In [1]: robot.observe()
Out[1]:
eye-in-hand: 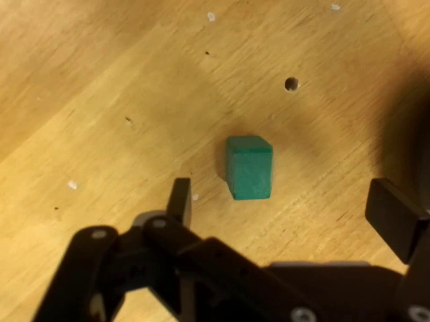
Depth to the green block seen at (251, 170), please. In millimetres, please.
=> 188
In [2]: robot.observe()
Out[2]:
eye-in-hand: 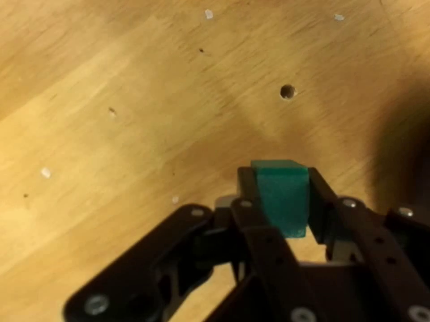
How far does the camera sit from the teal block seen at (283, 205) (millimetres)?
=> 155
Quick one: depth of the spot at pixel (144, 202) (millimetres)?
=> 220
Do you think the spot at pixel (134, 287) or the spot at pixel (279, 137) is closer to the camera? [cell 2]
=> spot at pixel (134, 287)
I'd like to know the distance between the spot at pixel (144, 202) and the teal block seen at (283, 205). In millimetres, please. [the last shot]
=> 102
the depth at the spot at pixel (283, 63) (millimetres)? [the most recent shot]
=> 210
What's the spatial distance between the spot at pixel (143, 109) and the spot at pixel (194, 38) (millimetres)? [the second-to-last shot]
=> 56
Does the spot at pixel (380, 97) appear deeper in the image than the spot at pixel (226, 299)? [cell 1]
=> yep
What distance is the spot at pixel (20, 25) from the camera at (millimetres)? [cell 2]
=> 191
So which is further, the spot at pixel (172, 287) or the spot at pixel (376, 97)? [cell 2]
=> spot at pixel (376, 97)
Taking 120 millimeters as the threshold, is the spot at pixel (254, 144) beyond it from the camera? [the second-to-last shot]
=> yep
